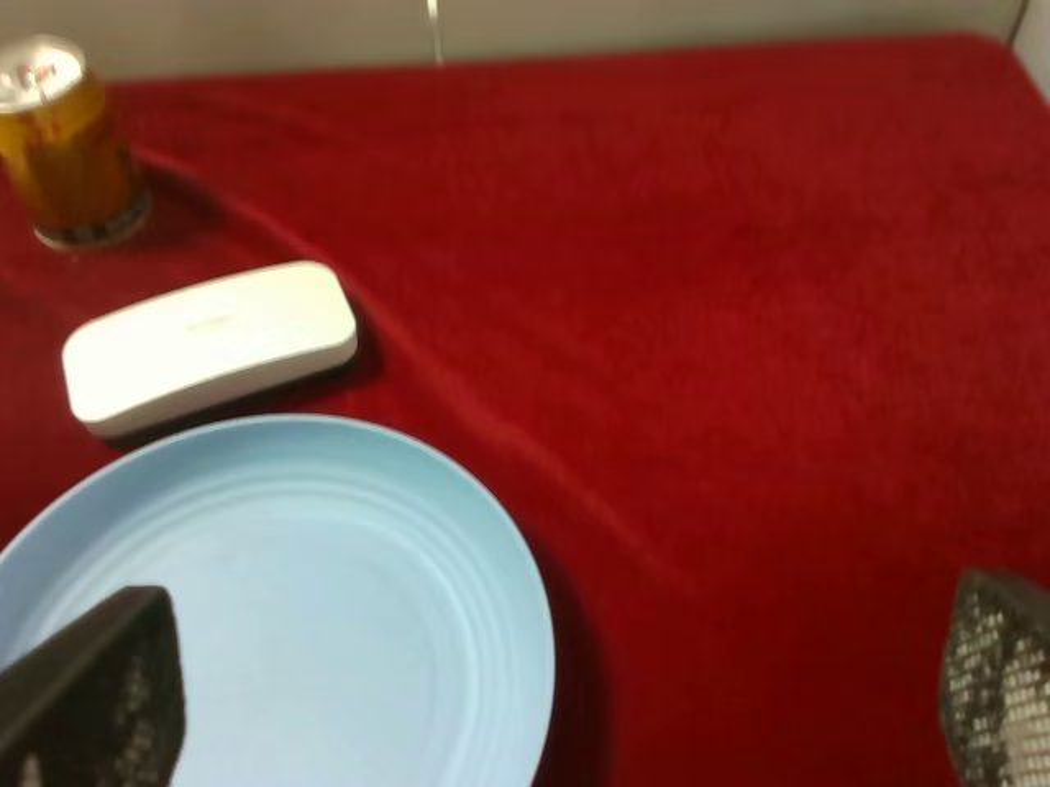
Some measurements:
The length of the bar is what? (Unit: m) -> Roughly 0.128 m
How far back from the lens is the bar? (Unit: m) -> Roughly 0.450 m
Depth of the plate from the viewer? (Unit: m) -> Roughly 0.399 m
